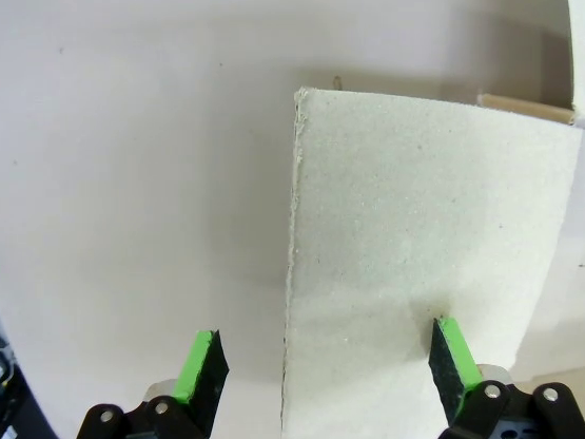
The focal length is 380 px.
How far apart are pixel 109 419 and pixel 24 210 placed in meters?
0.249

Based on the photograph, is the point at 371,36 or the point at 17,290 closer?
the point at 371,36

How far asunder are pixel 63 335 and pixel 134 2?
0.945ft

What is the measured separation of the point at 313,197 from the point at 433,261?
0.049m

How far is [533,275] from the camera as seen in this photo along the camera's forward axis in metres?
0.139

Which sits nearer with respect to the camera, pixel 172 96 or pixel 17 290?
pixel 172 96

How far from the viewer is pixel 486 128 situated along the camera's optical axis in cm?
11.4

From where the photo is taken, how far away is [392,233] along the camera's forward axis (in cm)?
12.3

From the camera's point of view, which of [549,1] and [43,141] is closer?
[549,1]

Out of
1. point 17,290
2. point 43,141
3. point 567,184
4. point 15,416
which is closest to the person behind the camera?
point 567,184

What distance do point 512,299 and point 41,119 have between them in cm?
31.0

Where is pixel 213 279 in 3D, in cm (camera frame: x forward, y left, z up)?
(27.3, 5.8, -4.3)

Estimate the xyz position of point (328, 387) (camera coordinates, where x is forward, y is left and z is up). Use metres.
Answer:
(0.144, -0.014, -0.068)

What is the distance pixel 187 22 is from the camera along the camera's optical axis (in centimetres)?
21.0

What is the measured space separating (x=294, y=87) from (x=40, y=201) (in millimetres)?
212

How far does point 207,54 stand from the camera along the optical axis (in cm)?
21.7

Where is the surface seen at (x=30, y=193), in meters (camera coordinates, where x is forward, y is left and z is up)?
(0.253, 0.208, 0.020)

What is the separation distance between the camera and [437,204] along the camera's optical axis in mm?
121

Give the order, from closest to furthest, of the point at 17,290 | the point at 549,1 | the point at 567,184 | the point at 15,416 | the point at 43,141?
the point at 567,184
the point at 549,1
the point at 43,141
the point at 17,290
the point at 15,416

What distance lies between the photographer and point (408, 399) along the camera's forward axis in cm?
15.2

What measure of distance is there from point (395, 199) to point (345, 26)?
0.142 metres

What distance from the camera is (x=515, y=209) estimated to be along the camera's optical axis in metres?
0.126

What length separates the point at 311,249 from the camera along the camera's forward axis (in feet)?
0.401
